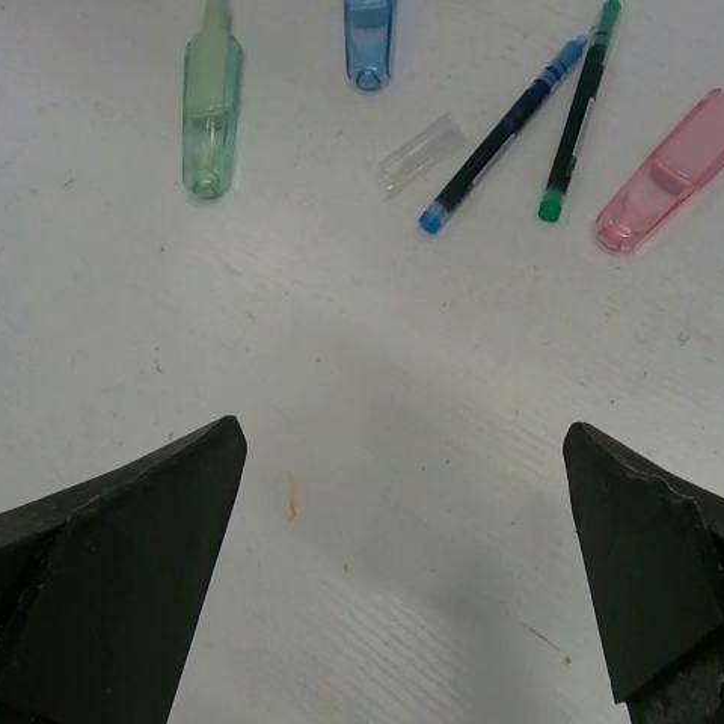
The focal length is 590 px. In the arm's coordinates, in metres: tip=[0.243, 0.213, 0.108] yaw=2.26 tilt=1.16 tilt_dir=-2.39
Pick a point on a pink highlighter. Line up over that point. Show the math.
Pink highlighter: pixel (717, 128)
Going straight down, the gripper lands at: (442, 473)
Error right in the image ~ 0.117 m
Error up in the image ~ 0.138 m
Image right, in the arm's axes = (cos(yaw), sin(yaw)) = (cos(2.26), sin(2.26)) = (-0.636, 0.772)
Image up, in the arm's axes = (-sin(yaw), cos(yaw)) = (-0.772, -0.636)
Move = error right * image right + error up * image up = 0.117 * (-0.636, 0.772) + 0.138 * (-0.772, -0.636) = (-0.181, 0.003) m
New position = tip + move = (0.243, 0.213) + (-0.181, 0.003) = (0.062, 0.216) m
Length of the move = sqrt((-0.181)**2 + 0.003**2) = 0.181 m
Lined up to begin with (within 0.02 m)? 0.181 >= 0.02, so no
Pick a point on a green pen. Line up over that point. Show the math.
Green pen: pixel (213, 53)
Going straight down, the gripper lands at: (442, 473)
Error right in the image ~ -0.109 m
Error up in the image ~ 0.199 m
Image right, in the arm's axes = (cos(yaw), sin(yaw)) = (cos(2.26), sin(2.26)) = (-0.636, 0.772)
Image up, in the arm's axes = (-sin(yaw), cos(yaw)) = (-0.772, -0.636)
Move = error right * image right + error up * image up = -0.109 * (-0.636, 0.772) + 0.199 * (-0.772, -0.636) = (-0.084, -0.211) m
New position = tip + move = (0.243, 0.213) + (-0.084, -0.211) = (0.159, 0.002) m
Length of the move = sqrt((-0.084)**2 + (-0.211)**2) = 0.227 m
Lined up to begin with (within 0.02 m)? 0.227 >= 0.02, so no
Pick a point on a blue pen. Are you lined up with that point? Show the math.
Blue pen: pixel (506, 131)
Going straight down, the gripper lands at: (442, 473)
Error right in the image ~ 0.030 m
Error up in the image ~ 0.148 m
Image right, in the arm's axes = (cos(yaw), sin(yaw)) = (cos(2.26), sin(2.26)) = (-0.636, 0.772)
Image up, in the arm's axes = (-sin(yaw), cos(yaw)) = (-0.772, -0.636)
Move = error right * image right + error up * image up = 0.030 * (-0.636, 0.772) + 0.148 * (-0.772, -0.636) = (-0.133, -0.071) m
New position = tip + move = (0.243, 0.213) + (-0.133, -0.071) = (0.110, 0.142) m
Length of the move = sqrt((-0.133)**2 + (-0.071)**2) = 0.151 m
Lined up (within 0.02 m)? 0.151 >= 0.02, so no
